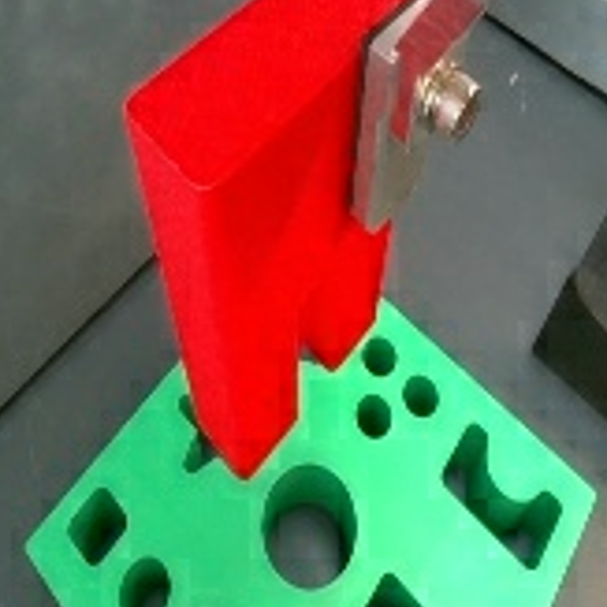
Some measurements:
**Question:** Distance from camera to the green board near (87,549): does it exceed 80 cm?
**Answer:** no

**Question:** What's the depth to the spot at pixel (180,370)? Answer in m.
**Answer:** Approximately 0.36 m.

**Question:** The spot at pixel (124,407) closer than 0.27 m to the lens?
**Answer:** no

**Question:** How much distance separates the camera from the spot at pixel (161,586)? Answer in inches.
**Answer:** It's about 14 in away.

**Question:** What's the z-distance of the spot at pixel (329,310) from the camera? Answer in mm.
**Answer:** Around 185 mm.

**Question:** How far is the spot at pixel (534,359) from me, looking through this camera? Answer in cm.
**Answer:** 43 cm.

